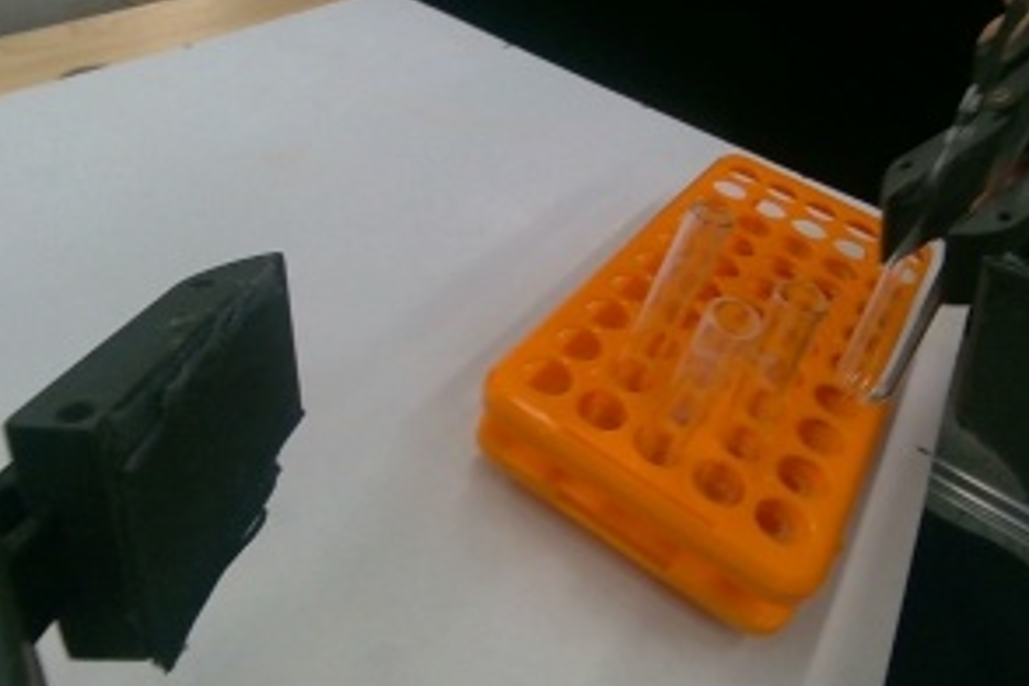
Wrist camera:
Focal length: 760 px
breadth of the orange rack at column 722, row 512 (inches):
5
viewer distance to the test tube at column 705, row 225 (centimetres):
24
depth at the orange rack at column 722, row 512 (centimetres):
23
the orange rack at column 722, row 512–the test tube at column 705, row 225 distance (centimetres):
9
